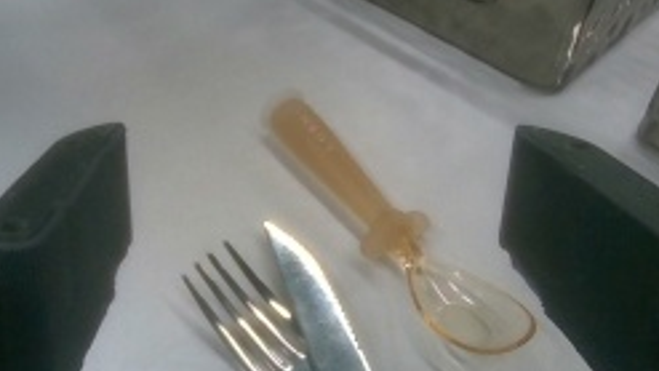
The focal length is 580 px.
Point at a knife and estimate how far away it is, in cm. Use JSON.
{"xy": [337, 353], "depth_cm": 17.5}
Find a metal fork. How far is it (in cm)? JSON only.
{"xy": [262, 340], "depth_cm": 18.3}
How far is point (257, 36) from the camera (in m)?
0.30
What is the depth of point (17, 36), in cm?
32.1
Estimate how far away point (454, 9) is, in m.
0.26
